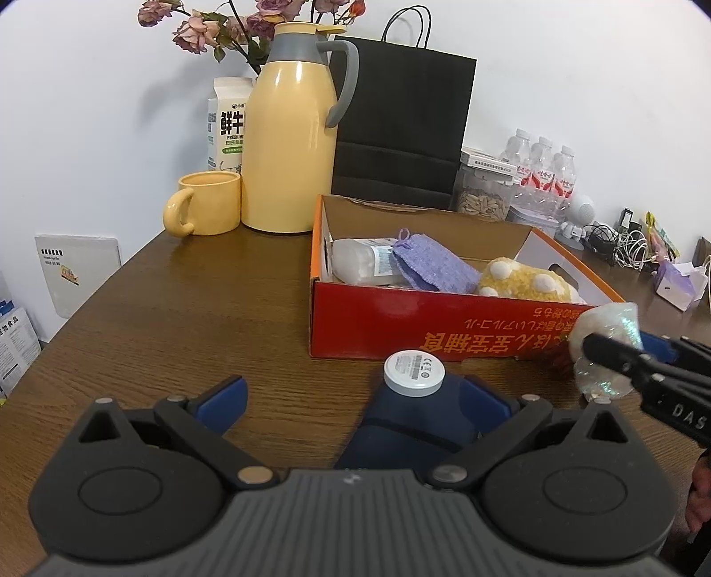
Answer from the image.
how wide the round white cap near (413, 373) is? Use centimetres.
roughly 4 centimetres
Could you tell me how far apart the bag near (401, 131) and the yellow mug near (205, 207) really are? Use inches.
roughly 14 inches
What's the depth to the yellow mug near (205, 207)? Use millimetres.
roughly 414 millimetres
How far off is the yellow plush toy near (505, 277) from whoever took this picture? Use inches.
roughly 12 inches
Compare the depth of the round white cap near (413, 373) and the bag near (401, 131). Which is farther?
the bag
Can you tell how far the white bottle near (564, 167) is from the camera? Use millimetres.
roughly 601 millimetres
